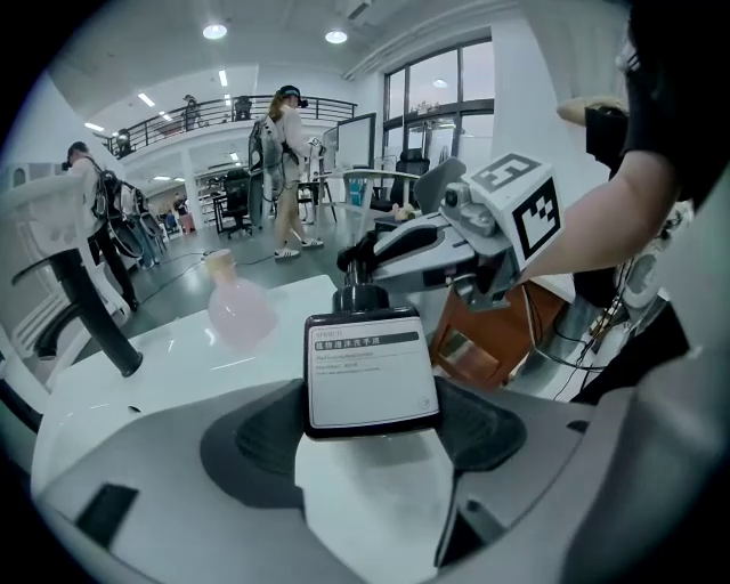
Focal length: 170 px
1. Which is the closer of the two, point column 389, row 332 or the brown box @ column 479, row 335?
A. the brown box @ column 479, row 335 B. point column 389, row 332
B.
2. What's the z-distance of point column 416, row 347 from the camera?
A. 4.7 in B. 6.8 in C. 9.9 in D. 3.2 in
D.
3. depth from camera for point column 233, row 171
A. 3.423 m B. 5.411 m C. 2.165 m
C.
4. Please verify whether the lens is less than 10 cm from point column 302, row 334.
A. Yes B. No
B.
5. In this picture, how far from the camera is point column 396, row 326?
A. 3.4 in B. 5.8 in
A.
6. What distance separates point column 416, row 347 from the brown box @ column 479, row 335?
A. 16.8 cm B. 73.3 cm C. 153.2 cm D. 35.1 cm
B.
